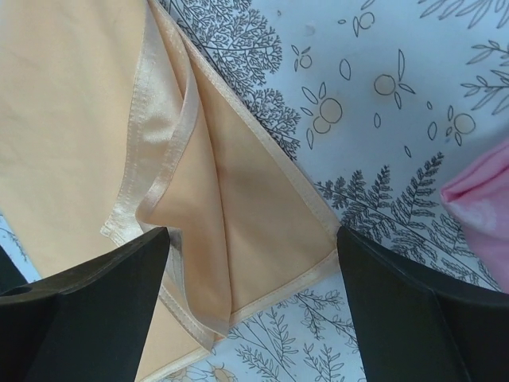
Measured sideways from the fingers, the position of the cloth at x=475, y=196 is 3.2 in right.
